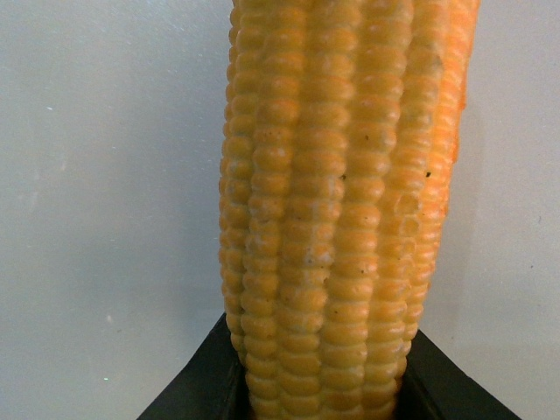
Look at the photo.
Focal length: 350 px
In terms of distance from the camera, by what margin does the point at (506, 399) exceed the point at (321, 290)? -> The distance from the camera to the point at (506, 399) exceeds that to the point at (321, 290) by 0.060 m.
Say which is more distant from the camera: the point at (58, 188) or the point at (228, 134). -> Depth comparison of the point at (58, 188) and the point at (228, 134): the farther is the point at (58, 188).
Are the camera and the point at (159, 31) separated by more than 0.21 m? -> No
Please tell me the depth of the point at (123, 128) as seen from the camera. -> The point at (123, 128) has a depth from the camera of 0.122 m.
